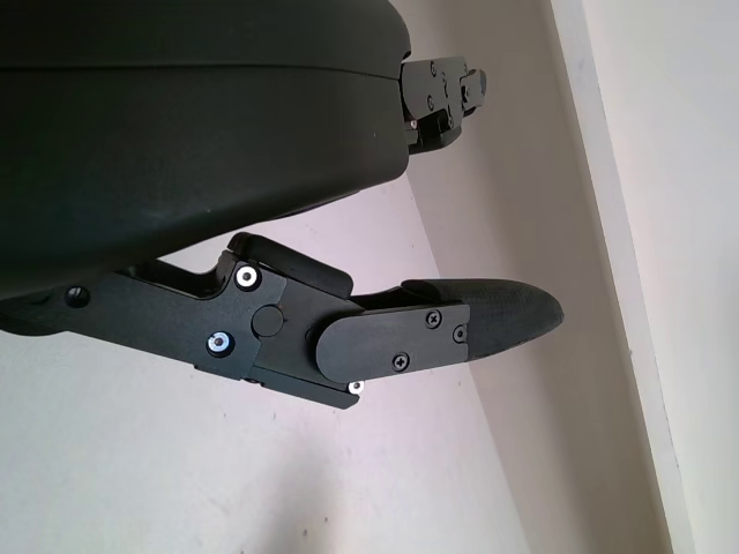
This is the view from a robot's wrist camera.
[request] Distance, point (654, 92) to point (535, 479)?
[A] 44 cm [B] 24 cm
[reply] A
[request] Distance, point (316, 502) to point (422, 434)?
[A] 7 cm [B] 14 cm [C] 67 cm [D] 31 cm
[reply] B
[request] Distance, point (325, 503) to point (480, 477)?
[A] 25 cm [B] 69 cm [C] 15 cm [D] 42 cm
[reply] A
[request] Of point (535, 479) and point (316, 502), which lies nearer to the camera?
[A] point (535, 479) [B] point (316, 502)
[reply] B
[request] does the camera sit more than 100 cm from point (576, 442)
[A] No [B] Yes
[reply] A
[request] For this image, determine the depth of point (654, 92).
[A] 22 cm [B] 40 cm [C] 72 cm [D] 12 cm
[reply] B
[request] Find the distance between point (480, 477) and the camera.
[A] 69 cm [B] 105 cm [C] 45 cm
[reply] C
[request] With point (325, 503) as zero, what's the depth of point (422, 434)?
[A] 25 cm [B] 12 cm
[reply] B
